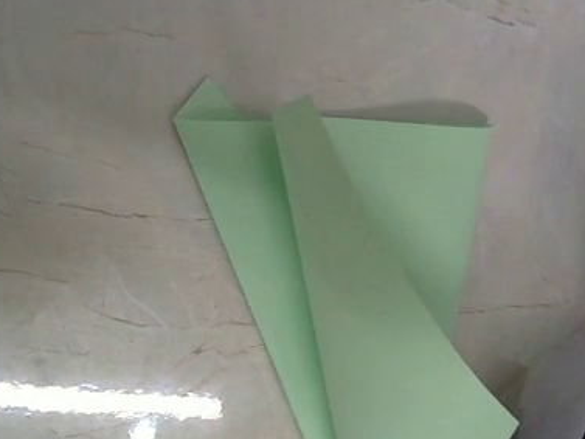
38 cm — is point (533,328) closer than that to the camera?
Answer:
yes
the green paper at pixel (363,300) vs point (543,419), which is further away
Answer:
point (543,419)
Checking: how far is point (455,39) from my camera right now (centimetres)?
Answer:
around 15.1 cm
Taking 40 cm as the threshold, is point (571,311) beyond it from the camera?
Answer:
no
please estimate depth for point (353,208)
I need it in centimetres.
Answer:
around 13.6 cm
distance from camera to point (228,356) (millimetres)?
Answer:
around 144 mm
